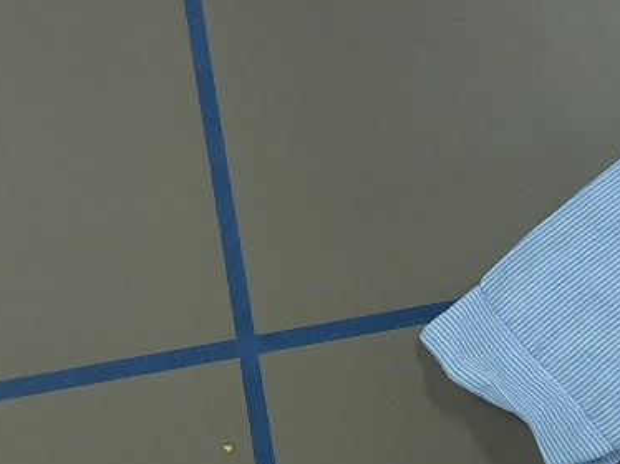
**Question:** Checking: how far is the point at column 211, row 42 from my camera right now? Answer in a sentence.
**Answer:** The point at column 211, row 42 lies at roughly 456 millimeters from the camera.

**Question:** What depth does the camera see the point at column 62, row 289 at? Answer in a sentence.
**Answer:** The camera depth at the point at column 62, row 289 is 417 millimeters.

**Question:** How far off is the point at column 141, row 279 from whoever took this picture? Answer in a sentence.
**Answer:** The estimated depth of the point at column 141, row 279 from the camera is 418 millimeters.

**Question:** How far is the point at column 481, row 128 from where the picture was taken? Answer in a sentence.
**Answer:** From where the picture was taken, the point at column 481, row 128 is about 437 millimeters away.

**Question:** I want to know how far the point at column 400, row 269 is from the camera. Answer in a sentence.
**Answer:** As far as I can tell, the point at column 400, row 269 is 416 millimeters from the camera.

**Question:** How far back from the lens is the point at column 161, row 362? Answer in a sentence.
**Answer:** The image puts the point at column 161, row 362 at a depth of 405 millimeters.

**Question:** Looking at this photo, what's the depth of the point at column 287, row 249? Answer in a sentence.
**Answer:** The distance between the lens and the point at column 287, row 249 is 420 millimeters.

